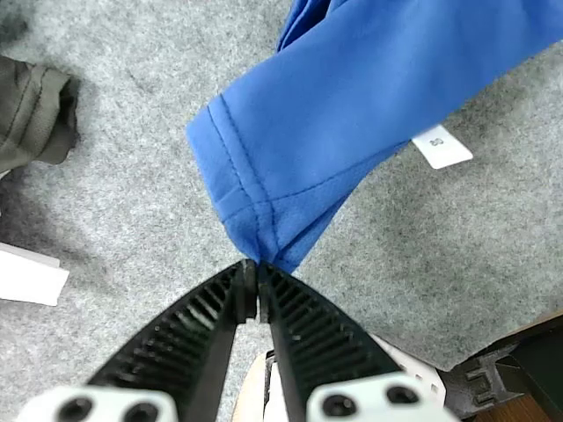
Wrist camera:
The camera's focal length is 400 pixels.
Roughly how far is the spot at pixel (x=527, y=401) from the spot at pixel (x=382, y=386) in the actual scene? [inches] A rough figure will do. 9 in or so.
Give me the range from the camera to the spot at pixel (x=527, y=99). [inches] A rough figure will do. About 8 in.
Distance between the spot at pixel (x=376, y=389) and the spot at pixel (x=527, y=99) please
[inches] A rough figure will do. roughly 7 in
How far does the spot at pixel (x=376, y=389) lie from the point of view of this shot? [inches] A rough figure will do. Roughly 3 in.
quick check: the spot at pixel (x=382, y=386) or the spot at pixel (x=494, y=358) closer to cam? It looks like the spot at pixel (x=382, y=386) is nearer.
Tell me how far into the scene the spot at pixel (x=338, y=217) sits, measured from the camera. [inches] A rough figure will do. Around 9 in.
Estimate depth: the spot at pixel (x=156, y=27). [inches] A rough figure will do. Around 8 in.
